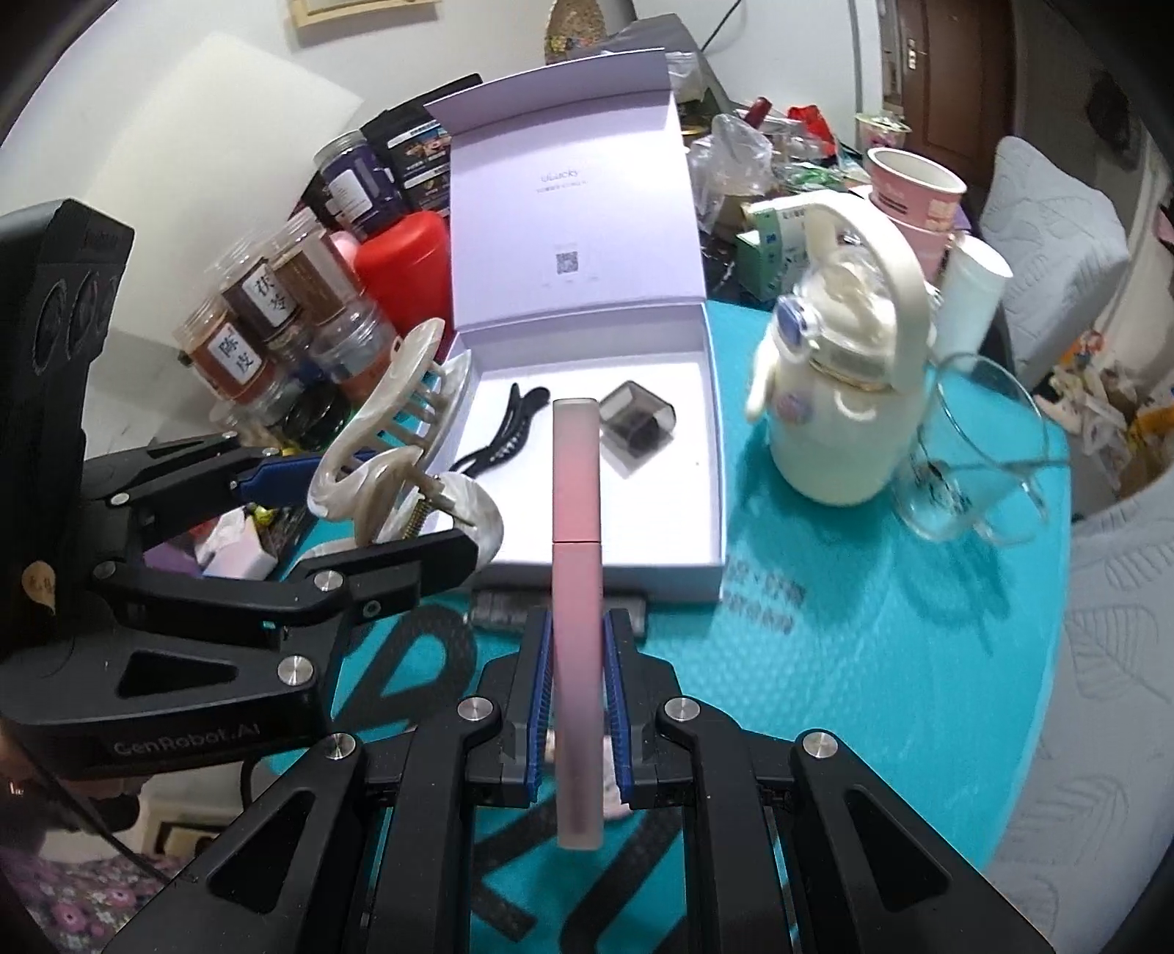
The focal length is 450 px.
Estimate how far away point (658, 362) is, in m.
0.376
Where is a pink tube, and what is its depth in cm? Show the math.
Location: (577, 558)
Endpoints: (553, 625), (601, 624)
Apparent span = √((601 − 553)² + (625 − 624)²) = 48 px
Actual span ≈ 1.2 cm
Distance = focal length × actual span ÷ apparent span = 450 × 1.2 ÷ 48 = 11.2 cm
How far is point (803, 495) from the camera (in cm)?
28.8
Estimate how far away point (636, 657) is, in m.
0.097
